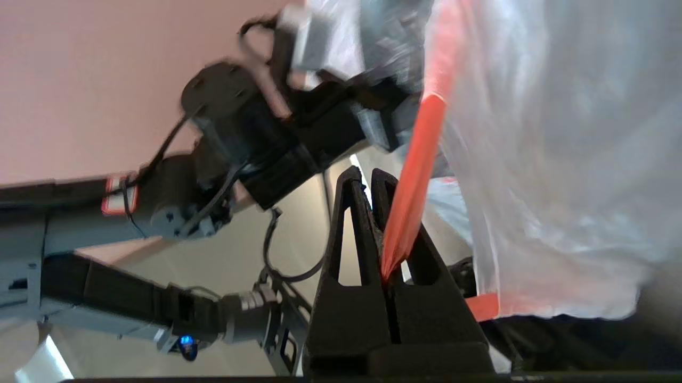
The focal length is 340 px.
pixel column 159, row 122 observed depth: 61.4 cm
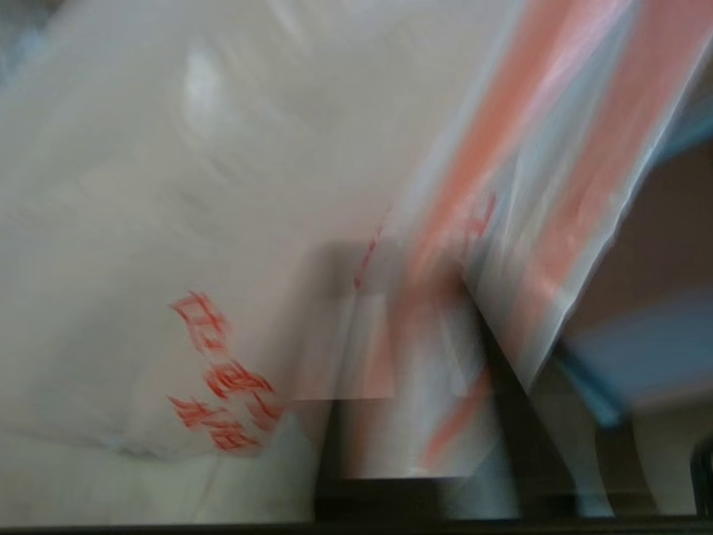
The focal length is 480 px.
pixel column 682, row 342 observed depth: 105.4 cm
